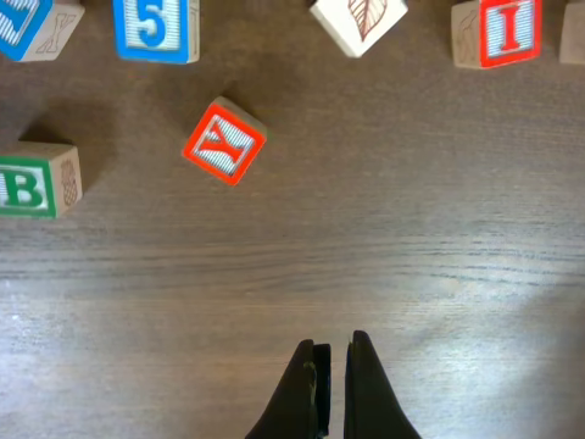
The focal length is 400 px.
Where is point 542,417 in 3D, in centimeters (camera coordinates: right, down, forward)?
(21.9, 17.4, 32.7)

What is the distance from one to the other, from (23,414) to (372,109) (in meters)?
0.315

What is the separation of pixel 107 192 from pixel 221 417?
18.8 centimetres

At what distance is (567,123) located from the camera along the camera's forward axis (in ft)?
0.739

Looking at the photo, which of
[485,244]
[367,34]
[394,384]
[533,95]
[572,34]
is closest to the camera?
[367,34]

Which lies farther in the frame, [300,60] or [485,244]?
[485,244]

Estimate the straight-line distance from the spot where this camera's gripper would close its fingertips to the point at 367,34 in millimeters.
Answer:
144

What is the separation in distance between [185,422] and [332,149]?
23.3 centimetres

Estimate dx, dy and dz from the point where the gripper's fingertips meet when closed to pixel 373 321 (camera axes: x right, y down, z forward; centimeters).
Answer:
(5.1, 3.8, 18.1)

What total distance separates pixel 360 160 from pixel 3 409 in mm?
298

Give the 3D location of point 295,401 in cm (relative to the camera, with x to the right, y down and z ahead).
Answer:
(0.1, 3.2, 7.0)

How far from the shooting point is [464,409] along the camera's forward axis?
0.316m

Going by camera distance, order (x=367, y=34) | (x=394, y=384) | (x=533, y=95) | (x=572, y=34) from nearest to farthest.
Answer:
(x=367, y=34) < (x=572, y=34) < (x=533, y=95) < (x=394, y=384)

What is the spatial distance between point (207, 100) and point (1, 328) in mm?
198

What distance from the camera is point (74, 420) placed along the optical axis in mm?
297

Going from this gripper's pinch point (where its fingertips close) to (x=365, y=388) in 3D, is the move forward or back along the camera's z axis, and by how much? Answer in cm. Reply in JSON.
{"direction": "back", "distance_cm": 2.4}

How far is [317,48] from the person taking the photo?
0.672ft

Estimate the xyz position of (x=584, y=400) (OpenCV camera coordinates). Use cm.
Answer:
(25.3, 15.7, 32.1)

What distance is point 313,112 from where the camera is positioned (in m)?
0.218

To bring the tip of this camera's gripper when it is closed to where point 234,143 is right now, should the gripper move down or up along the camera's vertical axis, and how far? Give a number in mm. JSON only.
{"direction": "up", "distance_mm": 70}

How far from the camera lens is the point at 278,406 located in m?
0.069

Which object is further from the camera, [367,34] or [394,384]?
[394,384]

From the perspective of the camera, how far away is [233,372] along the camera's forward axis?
0.288 metres

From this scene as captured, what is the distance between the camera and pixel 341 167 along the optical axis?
0.756 ft

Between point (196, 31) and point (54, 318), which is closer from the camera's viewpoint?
point (196, 31)

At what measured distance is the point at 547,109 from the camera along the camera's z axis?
22.1cm

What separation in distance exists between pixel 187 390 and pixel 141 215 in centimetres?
13.8
